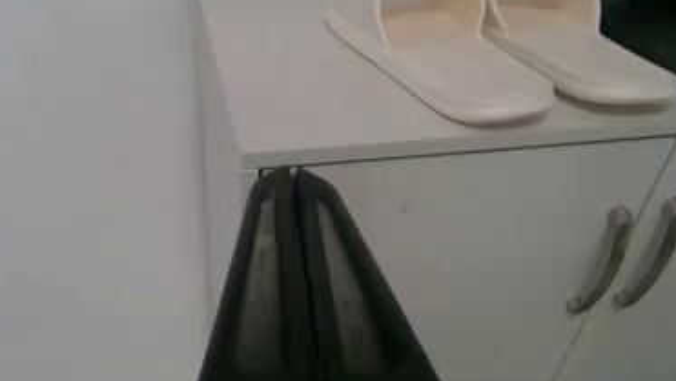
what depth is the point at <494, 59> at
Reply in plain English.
The depth of the point at <494, 59> is 0.316 m.
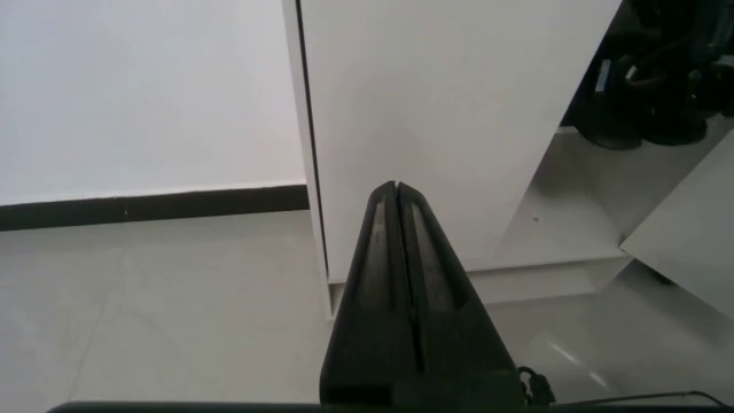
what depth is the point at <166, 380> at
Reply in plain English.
The depth of the point at <166, 380> is 0.500 m.
